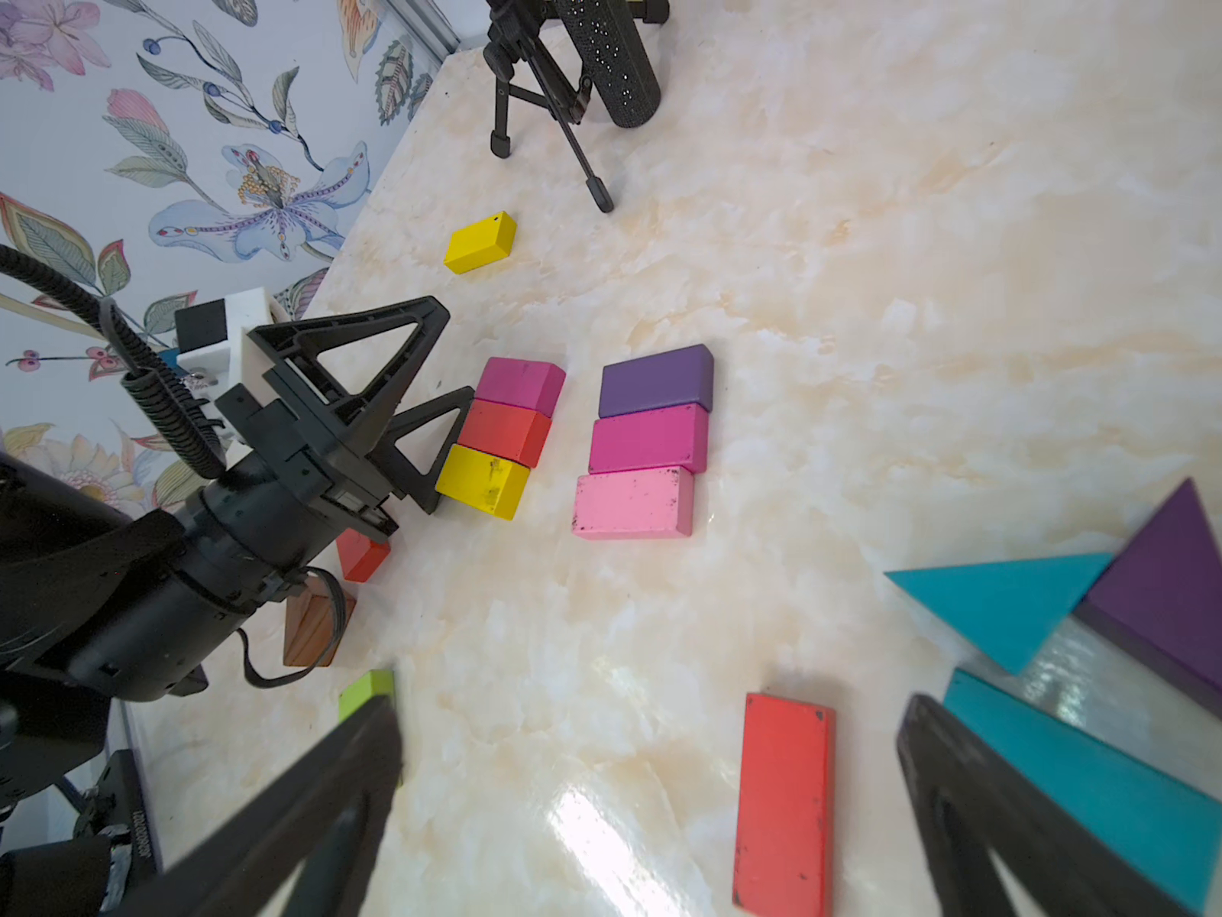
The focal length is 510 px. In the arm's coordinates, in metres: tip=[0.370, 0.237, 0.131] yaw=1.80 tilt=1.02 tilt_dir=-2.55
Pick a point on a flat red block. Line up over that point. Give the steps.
Flat red block: pixel (784, 800)
Going straight down, the gripper lands at: (800, 723)
Gap right in the image ≈ -0.008 m
Gap up in the image ≈ -0.021 m
Image right, in the arm's axes = (cos(yaw), sin(yaw)) = (cos(1.80), sin(1.80)) = (-0.227, 0.974)
Image up, in the arm's axes = (-sin(yaw), cos(yaw)) = (-0.974, -0.227)
Move = gap right × image right + gap up × image up = -0.008 × (-0.227, 0.974) + (-0.021) × (-0.974, -0.227) = (0.022, -0.003) m
New position = tip + move = (0.370, 0.237) + (0.022, -0.003) = (0.392, 0.234) m
Length of the move = √(0.022² + (-0.003)²) = 0.022 m
Already lined up (within 0.02 m)? 0.022 ≥ 0.02, so no
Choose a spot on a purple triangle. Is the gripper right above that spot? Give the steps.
Purple triangle: pixel (1185, 605)
Going straight down, the gripper lands at: (800, 723)
Gap right in the image ≈ 0.104 m
Gap up in the image ≈ 0.027 m
Image right, in the arm's axes = (cos(yaw), sin(yaw)) = (cos(1.80), sin(1.80)) = (-0.227, 0.974)
Image up, in the arm's axes = (-sin(yaw), cos(yaw)) = (-0.974, -0.227)
Move = gap right × image right + gap up × image up = 0.104 × (-0.227, 0.974) + 0.027 × (-0.974, -0.227) = (-0.050, 0.095) m
New position = tip + move = (0.370, 0.237) + (-0.050, 0.095) = (0.320, 0.332) m
Length of the move = √((-0.050)² + 0.095²) = 0.107 m
Lined up (within 0.02 m)? 0.107 ≥ 0.02, so no
